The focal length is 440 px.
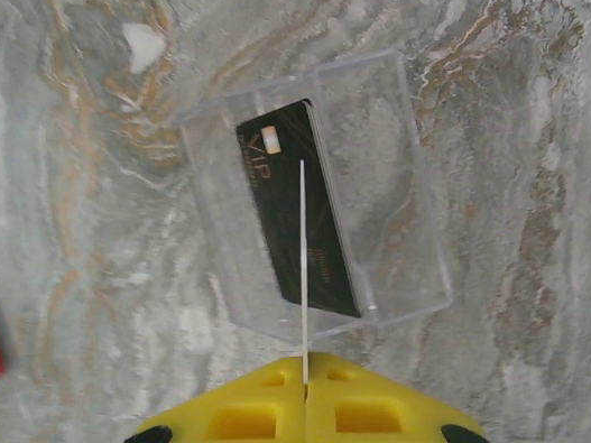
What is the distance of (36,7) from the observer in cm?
18.0

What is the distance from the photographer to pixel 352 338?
235mm

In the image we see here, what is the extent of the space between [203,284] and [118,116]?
0.086 metres

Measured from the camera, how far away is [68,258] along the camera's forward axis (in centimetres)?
19.4

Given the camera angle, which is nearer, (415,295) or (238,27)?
(238,27)

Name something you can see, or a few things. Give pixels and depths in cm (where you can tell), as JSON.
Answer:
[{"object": "clear plastic tray", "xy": [418, 166]}, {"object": "credit card", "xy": [289, 201], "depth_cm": 18.4}]

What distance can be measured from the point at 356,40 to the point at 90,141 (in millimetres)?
136

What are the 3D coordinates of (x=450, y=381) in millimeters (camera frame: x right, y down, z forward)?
(90, 93, 254)

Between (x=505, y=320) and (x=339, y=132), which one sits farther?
(x=505, y=320)

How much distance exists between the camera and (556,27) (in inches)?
9.81

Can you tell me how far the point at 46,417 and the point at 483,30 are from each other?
293 millimetres

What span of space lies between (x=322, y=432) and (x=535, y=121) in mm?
250

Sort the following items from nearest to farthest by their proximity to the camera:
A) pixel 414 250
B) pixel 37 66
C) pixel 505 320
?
pixel 37 66, pixel 414 250, pixel 505 320

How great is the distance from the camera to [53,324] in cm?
19.5

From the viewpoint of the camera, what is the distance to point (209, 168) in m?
0.206

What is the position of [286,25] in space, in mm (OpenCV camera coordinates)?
(-4, -95, 208)

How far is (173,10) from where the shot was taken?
0.194m

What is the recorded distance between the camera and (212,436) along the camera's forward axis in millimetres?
69
